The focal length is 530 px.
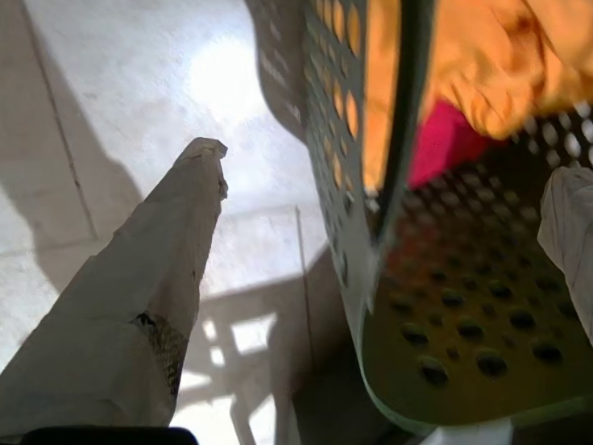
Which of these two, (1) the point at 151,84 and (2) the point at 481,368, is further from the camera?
(1) the point at 151,84

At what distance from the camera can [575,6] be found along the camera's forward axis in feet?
0.917

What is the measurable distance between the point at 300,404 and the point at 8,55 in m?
0.471

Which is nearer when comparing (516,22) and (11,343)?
(516,22)

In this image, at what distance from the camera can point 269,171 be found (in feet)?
1.922

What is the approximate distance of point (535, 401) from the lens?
29.1 cm

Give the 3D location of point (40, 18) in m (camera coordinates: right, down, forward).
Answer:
(-0.227, -0.182, 0.474)

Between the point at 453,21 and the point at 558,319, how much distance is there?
0.684 ft

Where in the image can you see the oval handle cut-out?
(382, 60)

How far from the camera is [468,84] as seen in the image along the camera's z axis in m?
0.348

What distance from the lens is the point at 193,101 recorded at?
1.774 ft

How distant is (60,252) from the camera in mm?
581

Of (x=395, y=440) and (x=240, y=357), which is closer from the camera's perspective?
(x=395, y=440)

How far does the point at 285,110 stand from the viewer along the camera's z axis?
55.2 centimetres

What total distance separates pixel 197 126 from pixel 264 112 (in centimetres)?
7.2

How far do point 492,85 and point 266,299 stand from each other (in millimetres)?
402

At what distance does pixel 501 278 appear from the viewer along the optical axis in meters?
0.377

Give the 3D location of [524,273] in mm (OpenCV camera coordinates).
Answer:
(171, 38, 377)
